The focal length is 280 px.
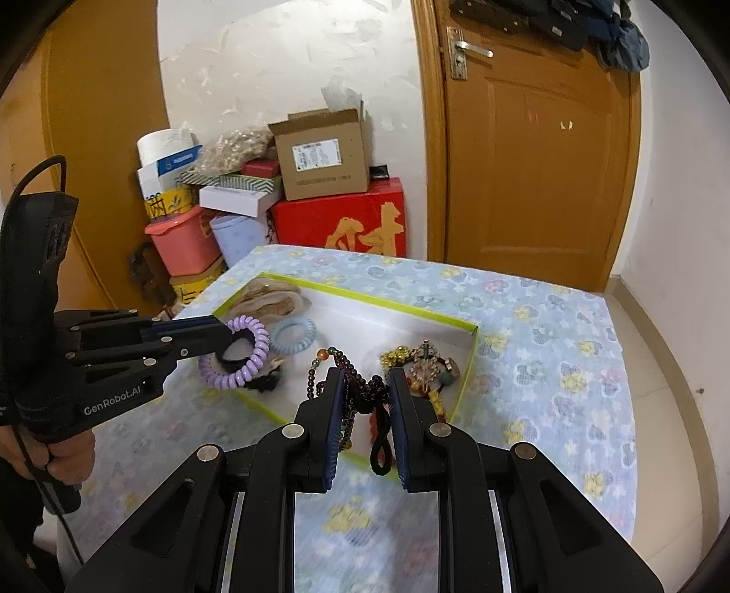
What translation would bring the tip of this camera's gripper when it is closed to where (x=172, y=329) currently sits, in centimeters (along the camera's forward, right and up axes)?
(2.1, -12.3, 2.2)

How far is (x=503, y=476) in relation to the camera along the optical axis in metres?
0.06

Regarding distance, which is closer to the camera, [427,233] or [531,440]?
[531,440]

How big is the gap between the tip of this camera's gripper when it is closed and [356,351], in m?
0.15

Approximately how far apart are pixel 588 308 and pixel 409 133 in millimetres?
746

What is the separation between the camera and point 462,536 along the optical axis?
40 mm

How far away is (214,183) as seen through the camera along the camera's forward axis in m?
0.68

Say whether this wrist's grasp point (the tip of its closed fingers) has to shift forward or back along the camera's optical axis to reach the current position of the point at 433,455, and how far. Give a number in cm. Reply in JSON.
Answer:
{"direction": "back", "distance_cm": 5.9}

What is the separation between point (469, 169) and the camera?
77.4cm

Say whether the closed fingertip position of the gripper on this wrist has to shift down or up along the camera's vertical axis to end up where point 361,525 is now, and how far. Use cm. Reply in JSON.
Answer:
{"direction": "down", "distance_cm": 11.5}

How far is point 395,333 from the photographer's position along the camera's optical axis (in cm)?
28.8

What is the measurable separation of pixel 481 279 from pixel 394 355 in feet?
0.56

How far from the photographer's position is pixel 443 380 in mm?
229

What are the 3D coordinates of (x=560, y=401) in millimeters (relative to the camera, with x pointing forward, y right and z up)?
(198, 179, -86)

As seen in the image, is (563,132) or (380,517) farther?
(563,132)

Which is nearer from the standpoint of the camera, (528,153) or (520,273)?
(528,153)

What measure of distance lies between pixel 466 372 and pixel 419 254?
0.87 metres

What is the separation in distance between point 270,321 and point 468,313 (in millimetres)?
228

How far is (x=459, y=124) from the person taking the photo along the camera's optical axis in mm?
684

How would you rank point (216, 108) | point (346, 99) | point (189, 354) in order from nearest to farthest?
point (189, 354)
point (346, 99)
point (216, 108)

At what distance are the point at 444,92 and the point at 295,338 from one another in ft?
2.70

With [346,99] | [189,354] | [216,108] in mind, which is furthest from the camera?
[216,108]

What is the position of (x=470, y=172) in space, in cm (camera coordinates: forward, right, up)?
(78.0, 34.4, 42.9)

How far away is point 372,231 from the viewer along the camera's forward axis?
0.82 metres

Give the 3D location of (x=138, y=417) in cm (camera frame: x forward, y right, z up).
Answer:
(22.3, -25.5, -12.6)

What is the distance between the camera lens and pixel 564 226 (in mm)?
846

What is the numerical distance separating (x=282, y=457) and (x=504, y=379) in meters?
0.23
